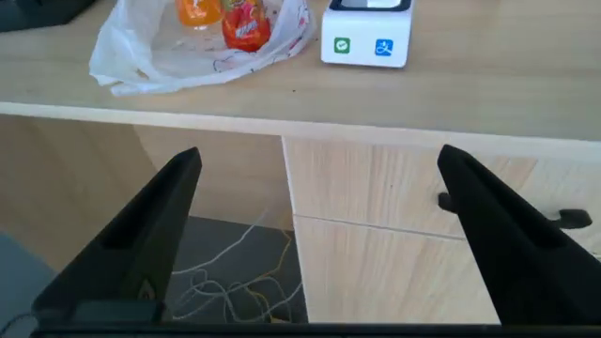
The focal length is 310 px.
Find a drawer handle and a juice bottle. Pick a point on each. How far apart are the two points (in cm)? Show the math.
Drawer handle: at (575, 217), depth ≈ 28.8 cm
Juice bottle: at (245, 23), depth ≈ 37.7 cm
Offset across the image ≈ 39.6 cm
Depth offset = 37.7 - 28.8 = 8.9 cm
Total distance = √(offset across the image² + depth offset²) = √(39.6² + 8.9²) = 40.6 cm
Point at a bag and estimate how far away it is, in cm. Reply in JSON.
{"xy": [155, 56], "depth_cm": 35.3}
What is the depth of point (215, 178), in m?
1.081
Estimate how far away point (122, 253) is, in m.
0.073
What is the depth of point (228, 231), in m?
1.231
